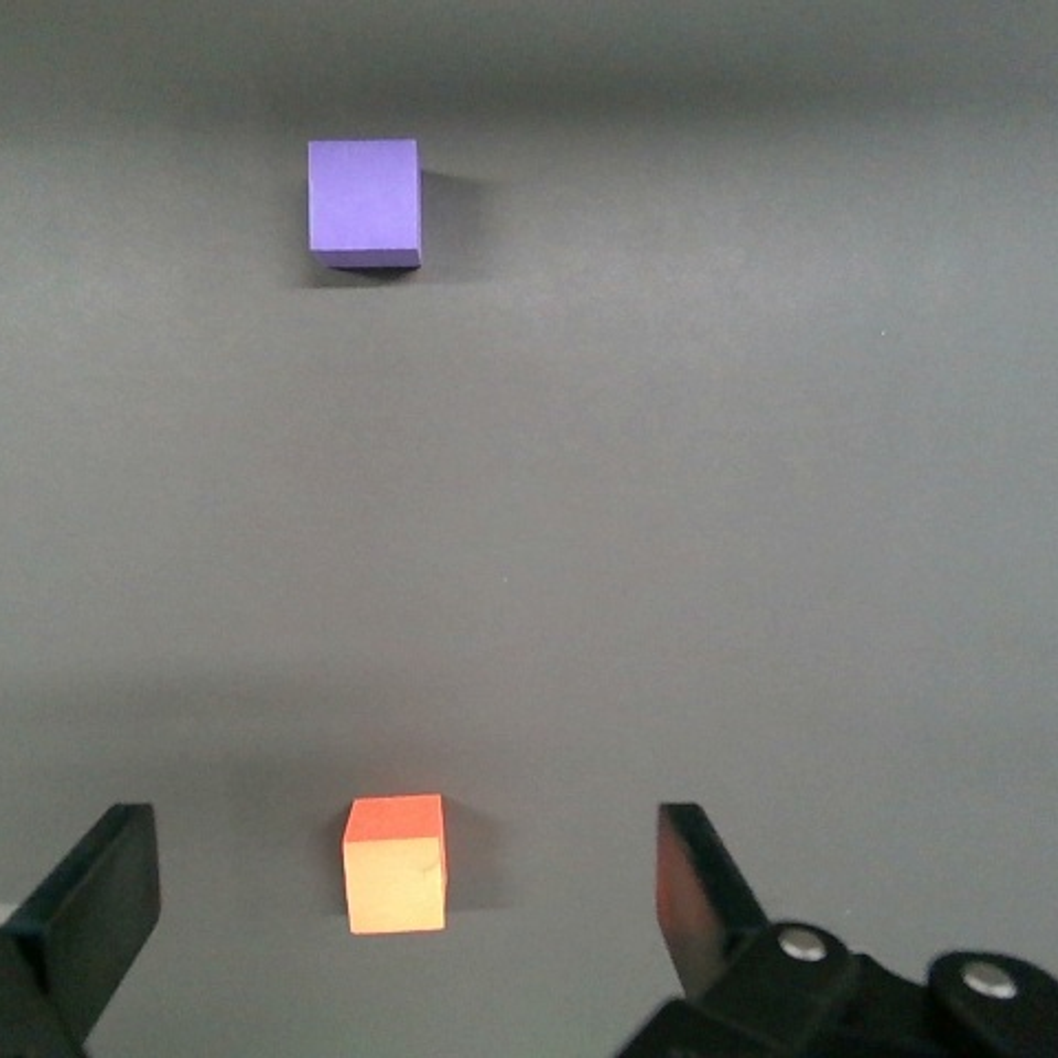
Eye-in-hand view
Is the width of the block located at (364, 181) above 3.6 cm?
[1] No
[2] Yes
[2]
